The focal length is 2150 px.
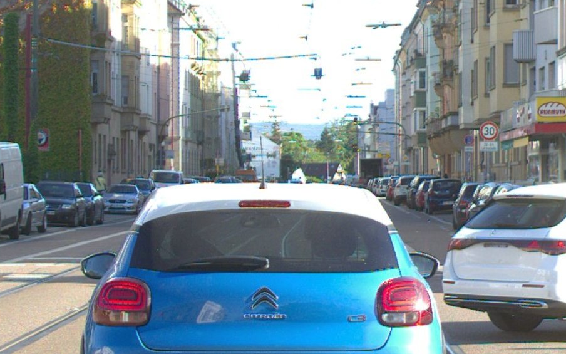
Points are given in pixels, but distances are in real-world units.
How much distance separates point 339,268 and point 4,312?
15311mm

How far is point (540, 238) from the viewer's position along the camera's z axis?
767 inches

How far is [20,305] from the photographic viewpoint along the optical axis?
85.3ft

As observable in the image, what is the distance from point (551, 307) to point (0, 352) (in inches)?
193

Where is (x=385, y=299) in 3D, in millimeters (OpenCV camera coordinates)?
(452, 535, 9475)

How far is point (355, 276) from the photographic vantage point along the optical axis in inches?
377

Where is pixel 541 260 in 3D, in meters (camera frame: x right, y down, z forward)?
(2.35, 0.75, 19.43)

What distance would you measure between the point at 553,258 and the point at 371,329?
33.4 feet

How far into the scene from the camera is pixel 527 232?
19.6 meters

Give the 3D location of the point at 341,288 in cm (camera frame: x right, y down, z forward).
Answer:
(26, 49, 948)

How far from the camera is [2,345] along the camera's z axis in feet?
64.9

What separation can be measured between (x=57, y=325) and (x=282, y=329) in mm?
13605

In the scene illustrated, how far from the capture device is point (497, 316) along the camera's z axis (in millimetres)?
20932

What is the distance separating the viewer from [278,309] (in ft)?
30.7

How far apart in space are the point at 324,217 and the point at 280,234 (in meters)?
0.31

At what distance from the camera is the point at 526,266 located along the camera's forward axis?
19.6 meters

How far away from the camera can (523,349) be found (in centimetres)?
1896
